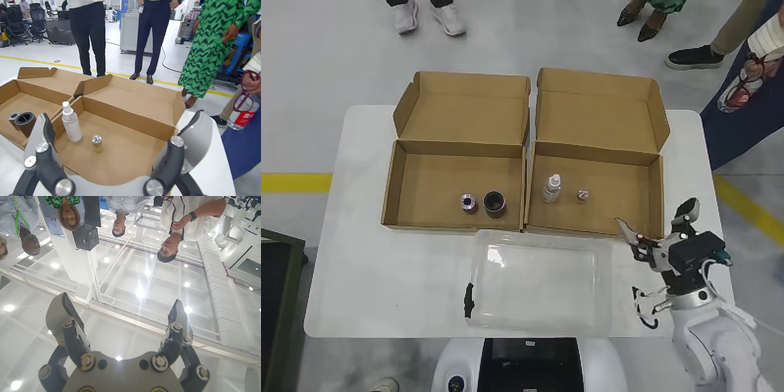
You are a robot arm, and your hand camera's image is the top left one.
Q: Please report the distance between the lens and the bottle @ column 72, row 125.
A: Roughly 32 cm.
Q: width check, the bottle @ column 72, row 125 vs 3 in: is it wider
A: No.
